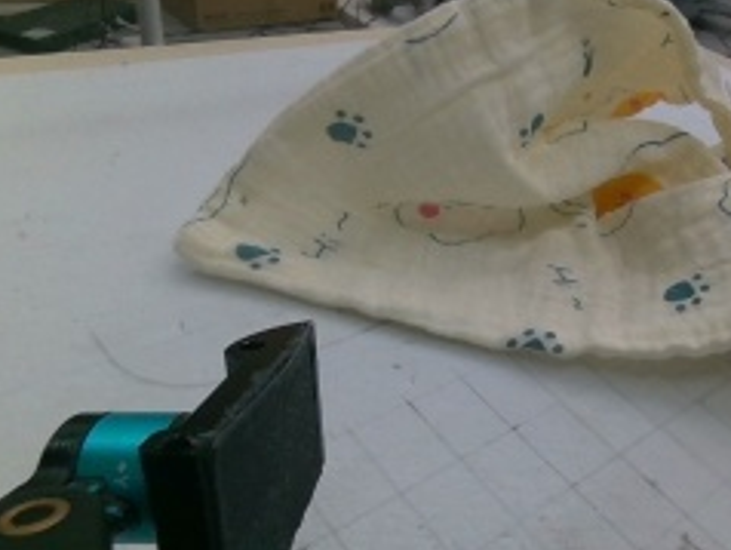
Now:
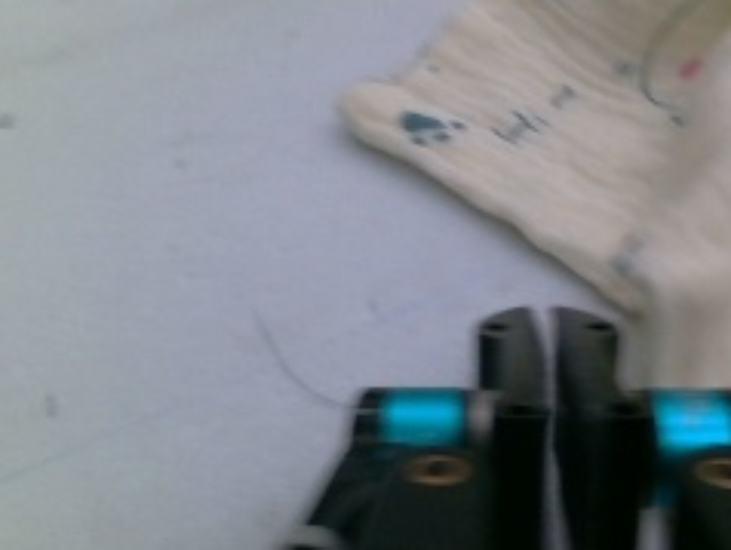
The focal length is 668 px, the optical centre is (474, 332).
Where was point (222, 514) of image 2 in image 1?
hidden
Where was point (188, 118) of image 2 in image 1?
[27, 205]
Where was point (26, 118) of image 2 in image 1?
out of view
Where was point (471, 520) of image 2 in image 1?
on the gripper
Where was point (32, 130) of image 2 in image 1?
out of view
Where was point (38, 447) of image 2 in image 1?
out of view
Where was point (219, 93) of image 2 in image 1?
[54, 190]
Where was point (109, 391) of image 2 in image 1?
out of view
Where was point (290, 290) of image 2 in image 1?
[117, 316]
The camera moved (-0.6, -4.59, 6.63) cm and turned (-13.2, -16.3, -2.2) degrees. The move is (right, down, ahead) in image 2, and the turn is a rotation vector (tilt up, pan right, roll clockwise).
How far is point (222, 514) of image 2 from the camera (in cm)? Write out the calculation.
In image 1: hidden, so can't triangulate
Depth: about 11.5 cm
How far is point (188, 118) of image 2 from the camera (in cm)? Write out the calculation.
In image 1: (27, 205)
Lens distortion: small
Corrected for the turn = (27, 205) rotated by (13.2, 16.3, 2.2) degrees = (251, 51)
Shift in y = 51 - 118 = -67 px
Pixels from centre = 51 - 332 = -281 px
Depth = (focal length * move down - pixels from centre * move ahead) / shift = (668 * (-4.59) - (-281) * 6.63) / (-67) = (-3066.12 - (-1863.03)) / (-67) = -1203.09 / (-67) = 18.0 cm
